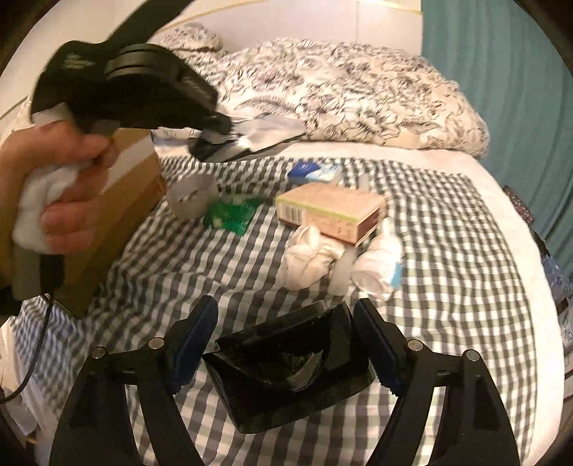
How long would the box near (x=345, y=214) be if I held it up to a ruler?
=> Lengthwise, the box near (x=345, y=214) comes in at around 11.5 cm.
